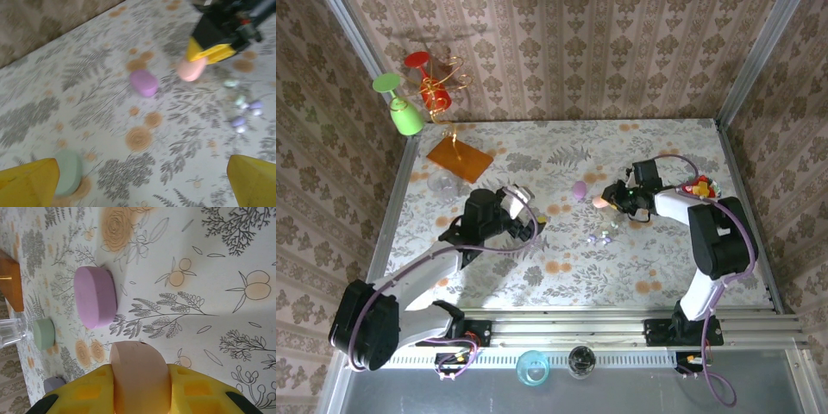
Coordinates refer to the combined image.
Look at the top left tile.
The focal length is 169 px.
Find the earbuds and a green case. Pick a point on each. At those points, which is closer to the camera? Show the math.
Earbuds: pixel (255, 105), depth ≈ 27.0 cm
Green case: pixel (68, 171), depth ≈ 22.2 cm
Depths: 22.2 < 27.0
Closer: green case
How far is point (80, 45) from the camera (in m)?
0.446
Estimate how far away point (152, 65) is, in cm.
36.7
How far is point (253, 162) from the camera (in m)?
0.078
